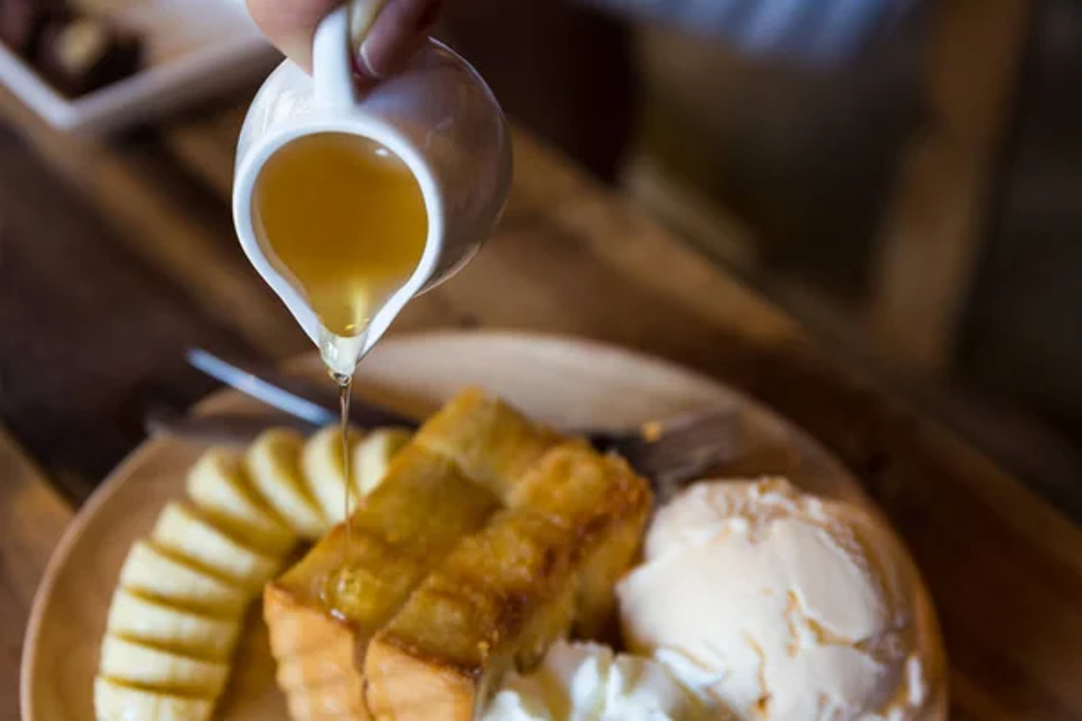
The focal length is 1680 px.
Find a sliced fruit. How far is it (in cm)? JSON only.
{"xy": [172, 628], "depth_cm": 38.6}
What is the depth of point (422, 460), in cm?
40.9
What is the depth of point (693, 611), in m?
0.39
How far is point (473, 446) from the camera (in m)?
0.41
